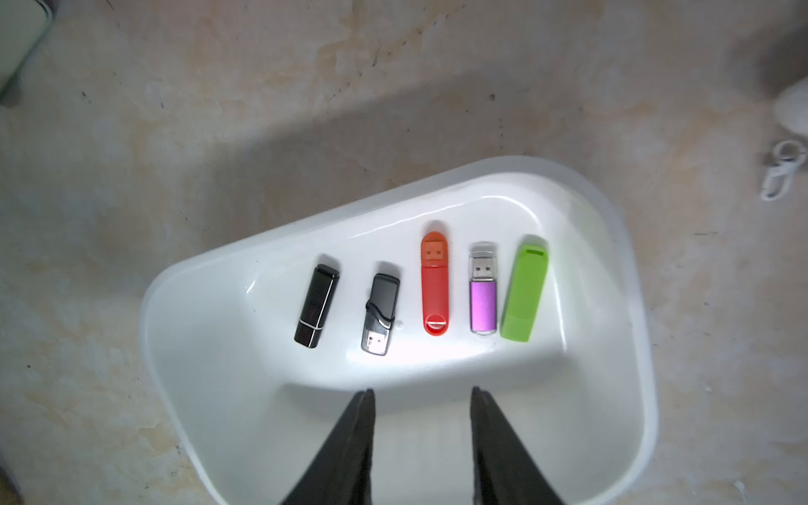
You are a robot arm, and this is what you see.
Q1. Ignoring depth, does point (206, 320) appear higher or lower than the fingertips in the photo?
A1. Point (206, 320) is higher in the photo.

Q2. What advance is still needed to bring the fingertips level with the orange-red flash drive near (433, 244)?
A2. About 9.6 cm.

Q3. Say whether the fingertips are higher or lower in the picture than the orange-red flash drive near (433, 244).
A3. In the picture, the fingertips appear lower than the orange-red flash drive near (433, 244).

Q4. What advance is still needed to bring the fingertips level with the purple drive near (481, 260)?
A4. About 9.1 cm.

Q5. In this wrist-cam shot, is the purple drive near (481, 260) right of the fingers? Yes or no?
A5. Yes

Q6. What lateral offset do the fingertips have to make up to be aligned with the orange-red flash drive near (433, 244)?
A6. Approximately 1.4 cm right.

